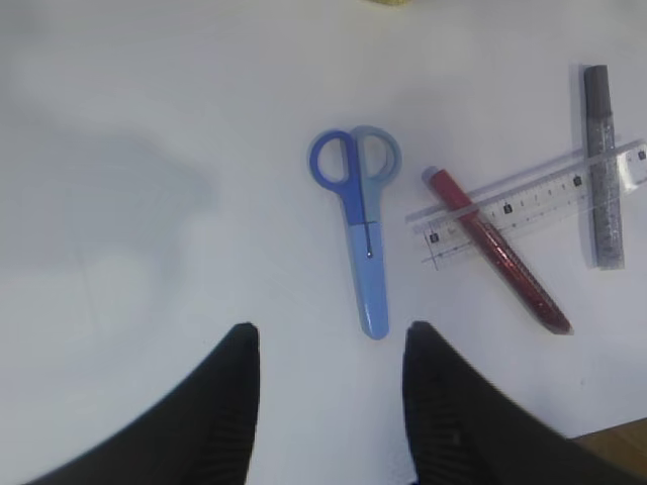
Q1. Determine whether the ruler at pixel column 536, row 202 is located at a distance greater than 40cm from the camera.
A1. no

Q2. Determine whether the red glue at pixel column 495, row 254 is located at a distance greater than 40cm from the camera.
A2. no

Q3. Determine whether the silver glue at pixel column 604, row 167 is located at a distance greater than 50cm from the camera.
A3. no

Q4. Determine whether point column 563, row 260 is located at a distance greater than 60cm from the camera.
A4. no

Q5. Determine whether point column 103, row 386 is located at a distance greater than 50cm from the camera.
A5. no

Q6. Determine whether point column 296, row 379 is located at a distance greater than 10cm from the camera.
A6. yes

